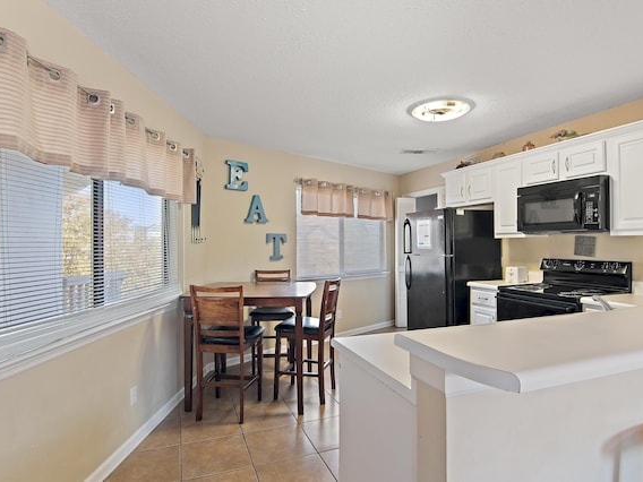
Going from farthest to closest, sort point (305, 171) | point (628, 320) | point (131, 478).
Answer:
1. point (305, 171)
2. point (131, 478)
3. point (628, 320)

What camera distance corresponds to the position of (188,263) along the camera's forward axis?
3215 mm

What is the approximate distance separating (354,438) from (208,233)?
9.23ft

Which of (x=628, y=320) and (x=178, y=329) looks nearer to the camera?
(x=628, y=320)

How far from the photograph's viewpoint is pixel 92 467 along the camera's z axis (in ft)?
6.06

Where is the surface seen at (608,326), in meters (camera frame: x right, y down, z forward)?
(0.75, 0.22, 0.93)

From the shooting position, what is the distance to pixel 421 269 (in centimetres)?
416

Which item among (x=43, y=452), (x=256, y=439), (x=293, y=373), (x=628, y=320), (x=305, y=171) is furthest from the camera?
(x=305, y=171)

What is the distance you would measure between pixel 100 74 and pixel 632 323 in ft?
8.58

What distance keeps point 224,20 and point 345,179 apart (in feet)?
10.5

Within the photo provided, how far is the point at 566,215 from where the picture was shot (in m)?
2.85

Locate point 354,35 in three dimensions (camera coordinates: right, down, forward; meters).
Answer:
(0.18, -1.09, 1.86)

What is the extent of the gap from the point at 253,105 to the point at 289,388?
2.44 meters

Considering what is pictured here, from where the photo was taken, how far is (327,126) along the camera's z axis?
329 cm

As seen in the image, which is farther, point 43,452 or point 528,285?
point 528,285

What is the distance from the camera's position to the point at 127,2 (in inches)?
63.4

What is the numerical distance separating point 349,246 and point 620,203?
2966mm

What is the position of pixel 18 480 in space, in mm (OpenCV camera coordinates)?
(-1221, 965, 1414)

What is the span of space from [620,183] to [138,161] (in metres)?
3.34

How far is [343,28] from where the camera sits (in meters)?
1.81

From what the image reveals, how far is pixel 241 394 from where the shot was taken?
252 centimetres

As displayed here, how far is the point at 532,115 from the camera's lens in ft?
9.97

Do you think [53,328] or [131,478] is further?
[131,478]
